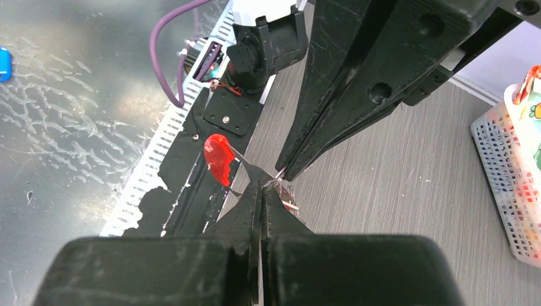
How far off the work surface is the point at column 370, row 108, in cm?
31.0 cm
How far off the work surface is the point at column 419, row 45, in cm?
34.1 cm
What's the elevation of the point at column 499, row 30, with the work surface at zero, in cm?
34.2 cm
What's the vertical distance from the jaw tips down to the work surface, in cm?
25.5 cm
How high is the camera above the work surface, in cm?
39.9 cm
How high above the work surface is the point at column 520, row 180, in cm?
7.3 cm
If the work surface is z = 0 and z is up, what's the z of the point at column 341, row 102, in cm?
30.2 cm
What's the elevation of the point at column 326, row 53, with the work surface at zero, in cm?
31.2 cm
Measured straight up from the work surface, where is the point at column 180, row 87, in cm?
0.0 cm
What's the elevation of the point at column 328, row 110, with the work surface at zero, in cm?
29.4 cm
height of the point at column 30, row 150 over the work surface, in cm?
0.0 cm
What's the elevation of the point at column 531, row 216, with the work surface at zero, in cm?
6.7 cm
